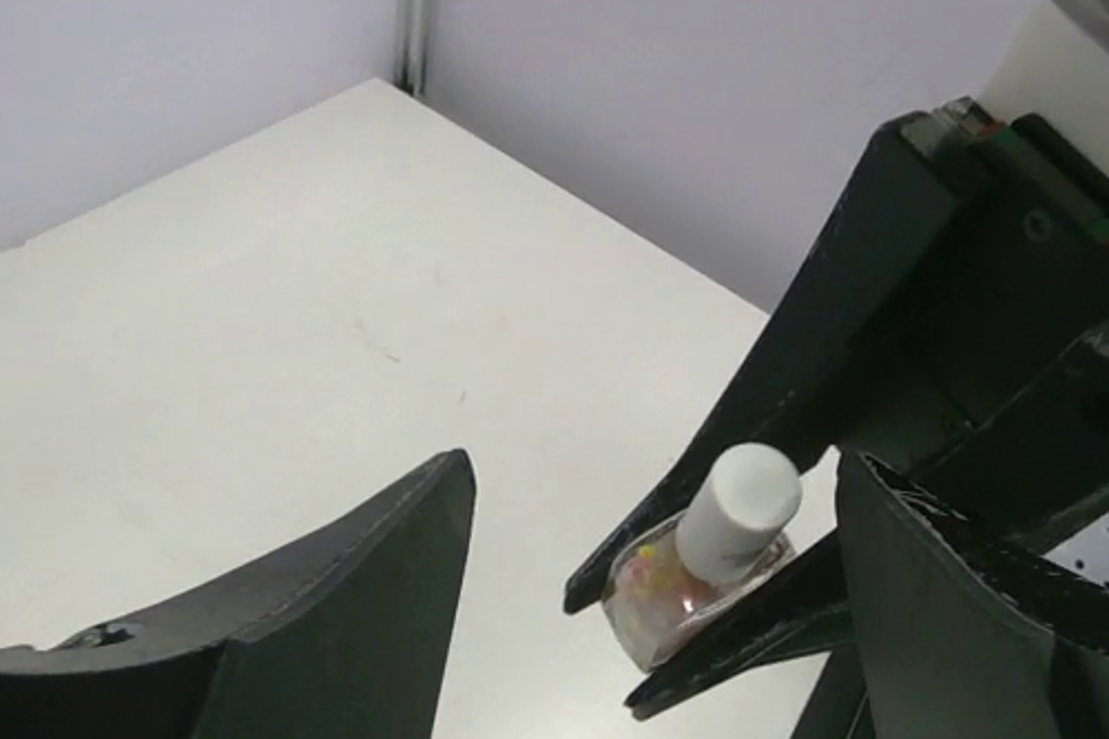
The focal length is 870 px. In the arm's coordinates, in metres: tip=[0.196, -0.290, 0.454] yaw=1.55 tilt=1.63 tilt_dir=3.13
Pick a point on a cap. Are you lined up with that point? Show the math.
Cap: at (740, 507)
Spot straight below the gripper: (607, 577)
Error right in the picture ~ 0.017 m
Error up in the picture ~ -0.004 m
Picture right, in the arm's axes = (cos(yaw), sin(yaw)) = (cos(1.55), sin(1.55)) = (0.021, 1.000)
Picture up, in the arm's axes = (-sin(yaw), cos(yaw)) = (-1.000, 0.021)
Move = error right * picture right + error up * picture up = 0.017 * (0.021, 1.000) + (-0.004) * (-1.000, 0.021) = (0.004, 0.017) m
Target = tip + move = (0.196, -0.290) + (0.004, 0.017) = (0.200, -0.273) m
Distance to move = sqrt(0.004**2 + 0.017**2) = 0.017 m
Lined up (within 0.02 m)? 0.017 < 0.02, so yes
